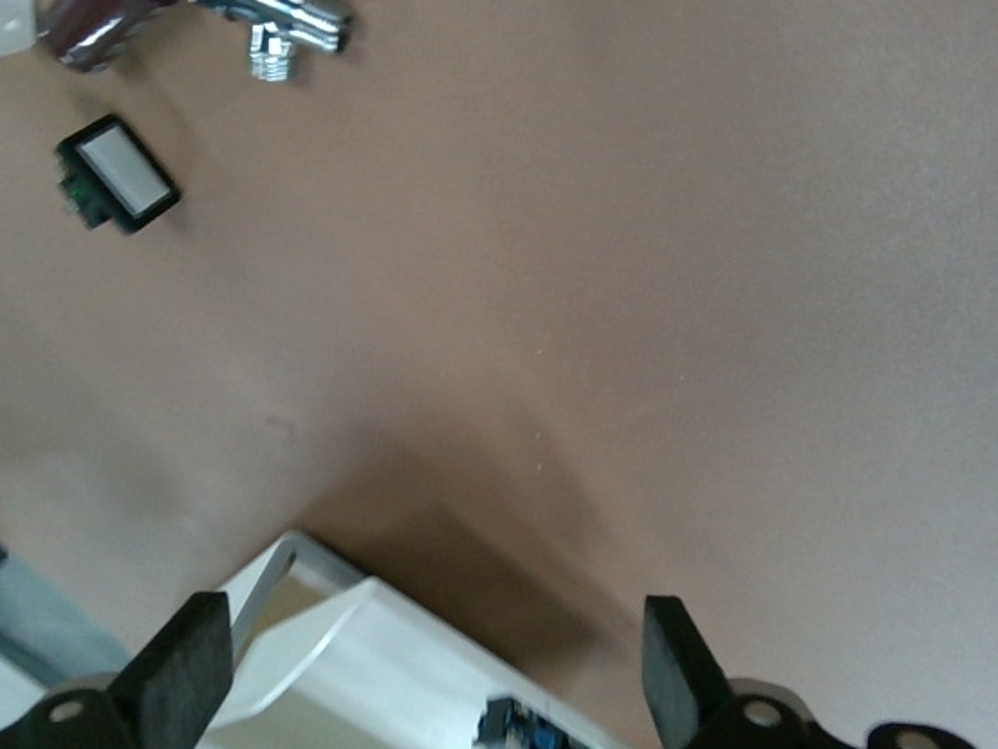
Query: Which way and how far, on each of its three axes, should the hand travel to reach the metal fitting at 275,18?
1. right 0.07 metres / down 0.18 metres / forward 0.11 metres 2. left 0.07 metres / up 0.18 metres / forward 0.11 metres 3. right 0.07 metres / up 0.18 metres / forward 0.11 metres 4. left 0.07 metres / down 0.18 metres / forward 0.11 metres
Result: 2
Query: I need the offset from my fingertips to the brown cylinder at 107,4 along my own left/right, up/down and forward/back axes.
1. right 0.14 metres / up 0.20 metres / forward 0.13 metres 2. left 0.14 metres / down 0.20 metres / forward 0.13 metres 3. right 0.14 metres / down 0.20 metres / forward 0.13 metres 4. left 0.14 metres / up 0.20 metres / forward 0.13 metres
Result: 4
